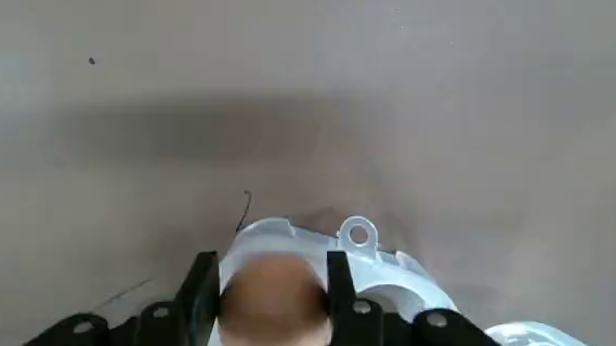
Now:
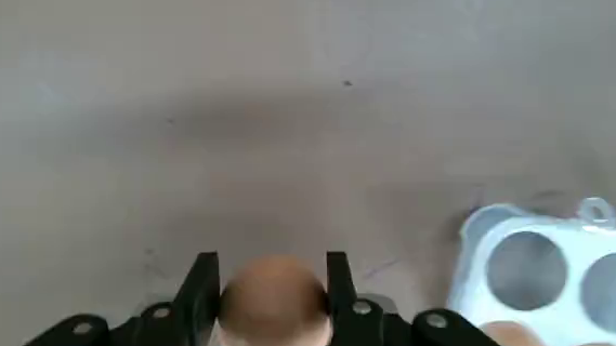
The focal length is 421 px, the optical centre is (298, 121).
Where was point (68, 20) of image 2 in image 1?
out of view
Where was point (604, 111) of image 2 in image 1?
[388, 112]
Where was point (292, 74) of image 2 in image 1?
[23, 43]
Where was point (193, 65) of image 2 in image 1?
out of view
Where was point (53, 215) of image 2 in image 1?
out of view
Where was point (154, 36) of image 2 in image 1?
out of view
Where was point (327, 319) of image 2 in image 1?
moved
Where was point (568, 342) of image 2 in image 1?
out of view
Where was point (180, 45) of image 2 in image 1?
out of view
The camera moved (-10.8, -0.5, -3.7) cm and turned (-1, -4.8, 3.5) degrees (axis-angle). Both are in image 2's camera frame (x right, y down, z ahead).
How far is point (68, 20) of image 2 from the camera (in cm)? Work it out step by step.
Match in image 1: out of view, so can't triangulate
Depth by eye ≈ 24.6 cm
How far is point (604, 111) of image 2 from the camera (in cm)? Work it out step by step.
Match in image 1: (388, 112)
Lens distortion: small
With the camera's turn undone = (388, 112) rotated by (1, 4.8, -3.5) degrees = (425, 98)
Parallax in x = 425 - 604 = -179 px
Pixels from centre = 425 - 298 = 127 px
Depth = (focal length × move right - pixels from centre × move ahead) / parallax = (421 × (-10.8) - 127 × (-3.7)) / (-179) = (-4546.8 - (-469.9)) / (-179) = -4076.9 / (-179) = 22.8 cm
